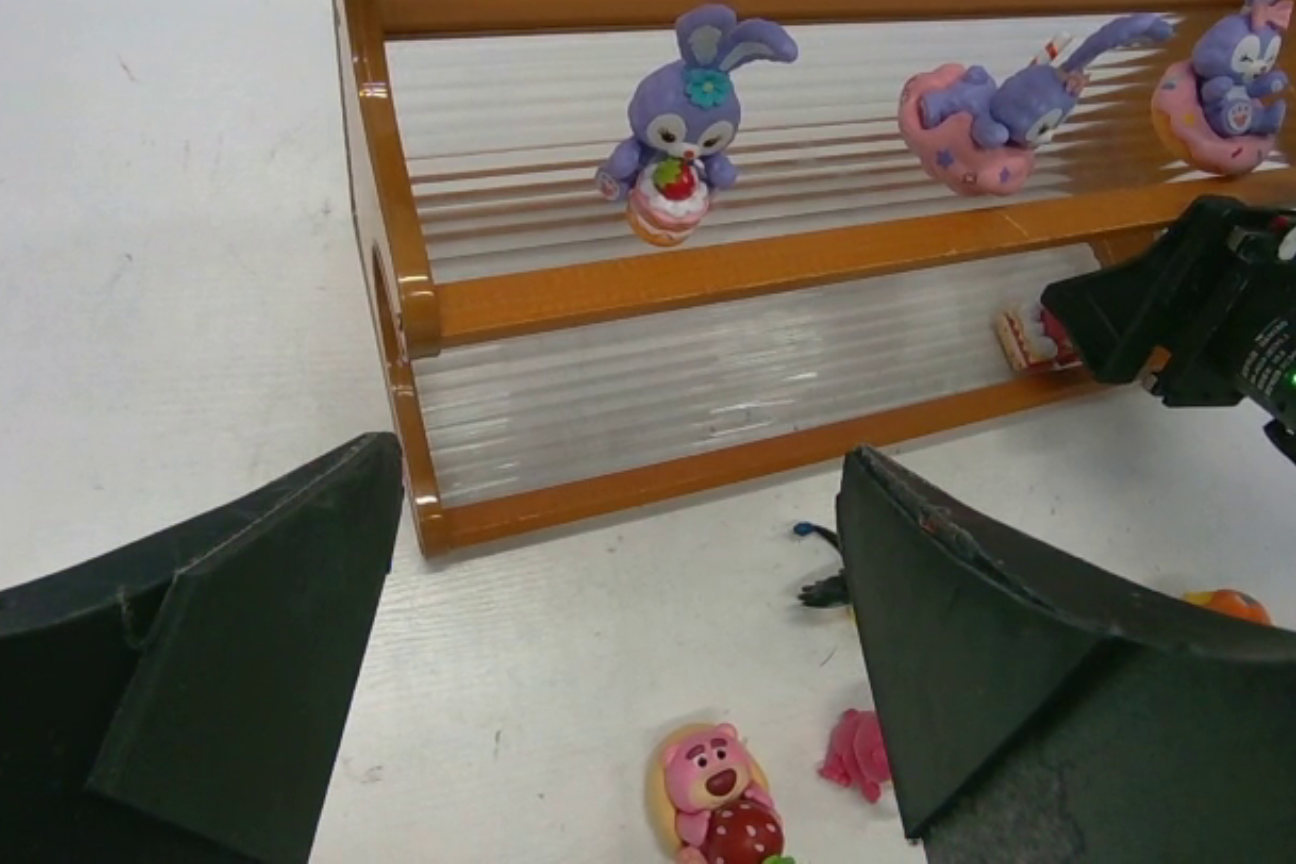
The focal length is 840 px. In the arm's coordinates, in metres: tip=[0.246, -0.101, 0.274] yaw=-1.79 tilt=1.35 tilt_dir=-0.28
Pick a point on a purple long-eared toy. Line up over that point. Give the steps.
Purple long-eared toy: pixel (665, 171)
Where the gripper would land: (485, 642)
Gap right in the picture ≈ 0.029 m
Gap up in the picture ≈ 0.125 m
Picture right, in the arm's axes = (cos(yaw), sin(yaw)) = (cos(-1.79), sin(-1.79)) = (-0.217, -0.976)
Picture up, in the arm's axes = (-sin(yaw), cos(yaw)) = (0.976, -0.217)
Move = gap right × picture right + gap up × picture up = 0.029 × (-0.217, -0.976) + 0.125 × (0.976, -0.217) = (0.116, -0.055) m
Goal = tip + move = (0.246, -0.101) + (0.116, -0.055) = (0.362, -0.156) m
Distance to move = √(0.116² + (-0.055)²) = 0.128 m
Lined up before the move (within 0.02 m)? 0.128 ≥ 0.02, so no
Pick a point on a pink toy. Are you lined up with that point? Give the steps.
Pink toy: pixel (854, 762)
Where the gripper would land: (485, 642)
Gap right in the picture ≈ 0.170 m
Gap up in the picture ≈ -0.047 m
Picture right, in the arm's axes = (cos(yaw), sin(yaw)) = (cos(-1.79), sin(-1.79)) = (-0.217, -0.976)
Picture up, in the arm's axes = (-sin(yaw), cos(yaw)) = (0.976, -0.217)
Move = gap right × picture right + gap up × picture up = 0.170 × (-0.217, -0.976) + (-0.047) × (0.976, -0.217) = (-0.083, -0.156) m
Goal = tip + move = (0.246, -0.101) + (-0.083, -0.156) = (0.163, -0.257) m
Distance to move = √((-0.083)² + (-0.156)²) = 0.177 m
Lined up (within 0.02 m)? 0.177 ≥ 0.02, so no
